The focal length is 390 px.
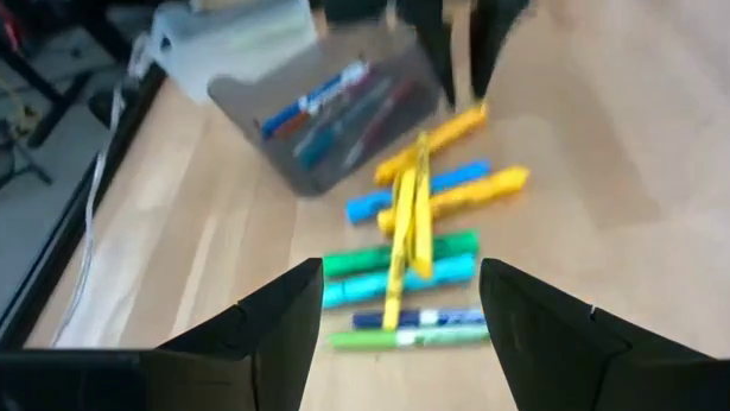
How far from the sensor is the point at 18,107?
8.763 ft

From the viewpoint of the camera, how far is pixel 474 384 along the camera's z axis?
229 mm

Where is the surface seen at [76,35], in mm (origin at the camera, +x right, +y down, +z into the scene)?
(-2435, -1439, 3264)

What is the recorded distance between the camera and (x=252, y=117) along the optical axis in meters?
0.406

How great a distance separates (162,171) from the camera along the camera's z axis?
0.436m

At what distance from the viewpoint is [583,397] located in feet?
0.210

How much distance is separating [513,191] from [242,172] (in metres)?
0.263

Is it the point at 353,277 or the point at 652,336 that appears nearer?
the point at 652,336

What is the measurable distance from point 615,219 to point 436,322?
0.150 metres

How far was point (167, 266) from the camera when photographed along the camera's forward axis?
347 millimetres

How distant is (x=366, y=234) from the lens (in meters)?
0.314

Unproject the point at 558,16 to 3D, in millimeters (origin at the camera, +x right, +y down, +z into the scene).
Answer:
(217, -212, 427)

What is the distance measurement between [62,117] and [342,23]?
3.036 metres

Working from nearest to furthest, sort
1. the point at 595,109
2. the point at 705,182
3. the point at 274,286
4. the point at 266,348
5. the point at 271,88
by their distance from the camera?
the point at 266,348 < the point at 274,286 < the point at 705,182 < the point at 595,109 < the point at 271,88

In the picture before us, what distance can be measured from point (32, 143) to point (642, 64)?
303.6 cm

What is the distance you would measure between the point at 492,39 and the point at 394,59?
187 millimetres

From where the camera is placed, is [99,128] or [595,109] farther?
[99,128]

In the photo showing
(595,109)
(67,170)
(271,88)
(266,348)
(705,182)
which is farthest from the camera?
(67,170)

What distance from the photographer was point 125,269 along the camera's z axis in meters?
0.358

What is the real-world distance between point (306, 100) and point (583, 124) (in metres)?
0.276

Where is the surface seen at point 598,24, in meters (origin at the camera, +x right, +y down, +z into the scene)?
(0.247, -0.191, 0.400)

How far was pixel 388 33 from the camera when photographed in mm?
443

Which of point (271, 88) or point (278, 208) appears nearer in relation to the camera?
point (278, 208)
